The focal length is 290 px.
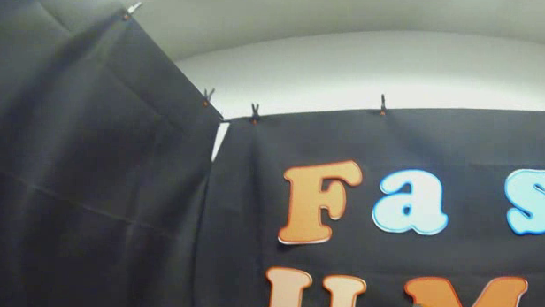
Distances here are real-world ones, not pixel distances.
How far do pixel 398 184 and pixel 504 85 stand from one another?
1.245m

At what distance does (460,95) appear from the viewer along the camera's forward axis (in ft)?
4.169

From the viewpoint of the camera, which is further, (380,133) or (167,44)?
(167,44)

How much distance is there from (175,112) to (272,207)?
0.595 meters

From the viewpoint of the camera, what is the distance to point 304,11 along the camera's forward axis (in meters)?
1.708

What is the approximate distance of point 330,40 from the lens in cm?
181.6

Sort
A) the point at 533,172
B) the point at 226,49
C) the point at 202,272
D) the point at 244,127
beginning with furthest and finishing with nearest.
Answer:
the point at 226,49, the point at 244,127, the point at 202,272, the point at 533,172

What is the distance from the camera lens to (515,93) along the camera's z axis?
113.3cm

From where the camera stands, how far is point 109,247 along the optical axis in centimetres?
70.7

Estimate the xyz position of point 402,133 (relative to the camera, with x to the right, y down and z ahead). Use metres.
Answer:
(0.425, -0.084, 0.850)

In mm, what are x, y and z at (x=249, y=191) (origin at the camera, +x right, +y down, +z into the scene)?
(-82, 144, 940)

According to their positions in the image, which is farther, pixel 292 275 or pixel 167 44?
pixel 167 44

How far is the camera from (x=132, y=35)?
2.823 feet

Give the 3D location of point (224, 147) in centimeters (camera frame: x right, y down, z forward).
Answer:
(-19.6, -3.0, 112.2)

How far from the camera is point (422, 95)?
136.0cm

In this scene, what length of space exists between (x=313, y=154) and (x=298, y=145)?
3.31 inches

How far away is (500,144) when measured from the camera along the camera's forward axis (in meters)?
0.687

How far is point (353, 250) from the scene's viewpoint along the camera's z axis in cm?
66.2

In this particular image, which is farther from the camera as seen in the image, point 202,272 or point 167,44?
point 167,44

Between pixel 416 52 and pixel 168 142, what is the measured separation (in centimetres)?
154.9

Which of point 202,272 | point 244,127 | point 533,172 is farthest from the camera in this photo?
point 244,127

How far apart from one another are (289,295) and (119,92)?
886 mm

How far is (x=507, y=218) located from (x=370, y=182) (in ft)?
1.338
